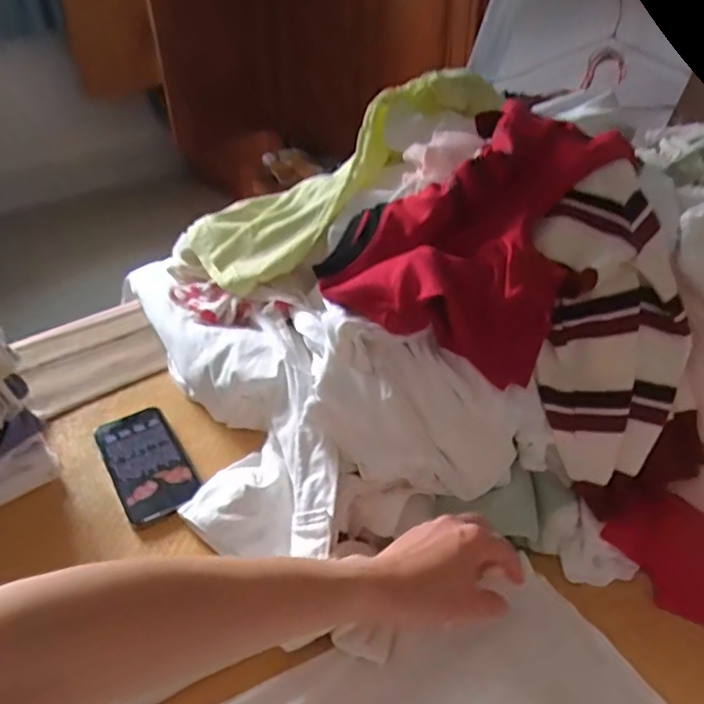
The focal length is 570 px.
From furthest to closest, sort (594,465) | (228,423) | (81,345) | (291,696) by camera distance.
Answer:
(81,345)
(228,423)
(594,465)
(291,696)

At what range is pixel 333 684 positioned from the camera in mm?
416

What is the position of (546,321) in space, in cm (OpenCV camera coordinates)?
(16.8, -2.6, 49.1)

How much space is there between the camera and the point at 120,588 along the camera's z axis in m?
0.25

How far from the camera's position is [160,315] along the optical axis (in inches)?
28.84

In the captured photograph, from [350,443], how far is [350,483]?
0.115 feet

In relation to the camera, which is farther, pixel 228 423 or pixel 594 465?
pixel 228 423

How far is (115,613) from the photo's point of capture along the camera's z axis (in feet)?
0.79

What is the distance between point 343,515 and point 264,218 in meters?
0.37

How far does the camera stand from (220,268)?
688mm

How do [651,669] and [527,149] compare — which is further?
[527,149]

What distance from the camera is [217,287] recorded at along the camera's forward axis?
2.268 feet

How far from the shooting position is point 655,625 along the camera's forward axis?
462 mm

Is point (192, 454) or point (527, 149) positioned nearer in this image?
point (527, 149)

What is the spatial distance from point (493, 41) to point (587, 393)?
2.594ft

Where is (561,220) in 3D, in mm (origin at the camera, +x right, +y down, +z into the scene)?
(178, -112, 482)

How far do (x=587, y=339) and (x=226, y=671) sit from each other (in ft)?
1.31

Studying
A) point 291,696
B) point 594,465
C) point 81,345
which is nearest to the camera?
point 291,696

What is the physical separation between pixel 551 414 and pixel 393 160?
1.172 feet

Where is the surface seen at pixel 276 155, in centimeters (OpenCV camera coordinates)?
(-24.5, -63.9, 184.5)

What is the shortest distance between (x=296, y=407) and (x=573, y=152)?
356mm

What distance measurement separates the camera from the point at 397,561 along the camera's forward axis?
14.86 inches

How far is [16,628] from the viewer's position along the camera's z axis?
0.22 meters
